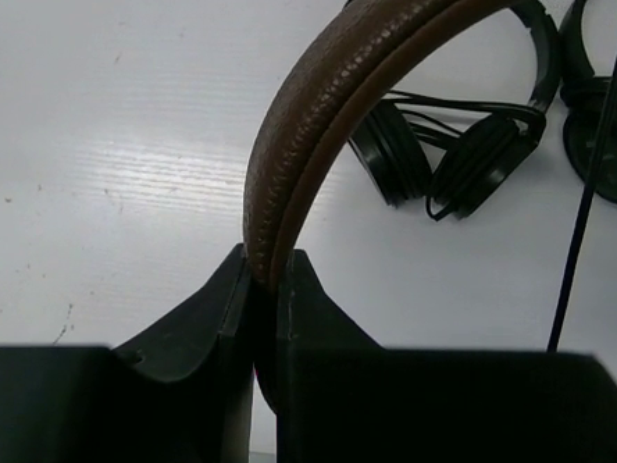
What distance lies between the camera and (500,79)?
0.371 metres

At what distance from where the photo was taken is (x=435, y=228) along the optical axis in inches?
14.81

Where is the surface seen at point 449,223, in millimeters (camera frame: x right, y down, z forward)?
(96, -6, 375)

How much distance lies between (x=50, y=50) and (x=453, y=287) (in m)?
0.335

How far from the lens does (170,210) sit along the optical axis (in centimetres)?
38.5

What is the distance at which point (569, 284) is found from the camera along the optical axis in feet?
1.222

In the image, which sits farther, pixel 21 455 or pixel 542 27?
pixel 542 27

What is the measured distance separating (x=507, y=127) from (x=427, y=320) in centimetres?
14.0

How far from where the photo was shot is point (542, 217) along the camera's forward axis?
372 millimetres

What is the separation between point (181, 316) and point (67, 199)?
334 mm

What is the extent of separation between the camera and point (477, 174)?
313 mm

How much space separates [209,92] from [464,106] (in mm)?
175

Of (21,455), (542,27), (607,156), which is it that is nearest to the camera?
(21,455)

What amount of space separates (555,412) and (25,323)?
1.398 ft

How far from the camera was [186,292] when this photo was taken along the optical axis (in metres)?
0.386

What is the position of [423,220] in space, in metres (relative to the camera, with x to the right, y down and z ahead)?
(0.078, -0.008, 0.377)

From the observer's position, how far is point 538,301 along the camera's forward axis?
1.226ft

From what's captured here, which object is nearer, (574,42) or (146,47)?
(574,42)

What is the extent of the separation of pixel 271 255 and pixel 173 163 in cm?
28.9

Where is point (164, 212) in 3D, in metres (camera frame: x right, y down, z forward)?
(-0.102, -0.014, 0.386)

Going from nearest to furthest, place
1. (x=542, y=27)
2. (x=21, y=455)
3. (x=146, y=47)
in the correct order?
(x=21, y=455)
(x=542, y=27)
(x=146, y=47)

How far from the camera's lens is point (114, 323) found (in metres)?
0.390

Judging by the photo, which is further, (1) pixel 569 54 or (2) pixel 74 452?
(1) pixel 569 54
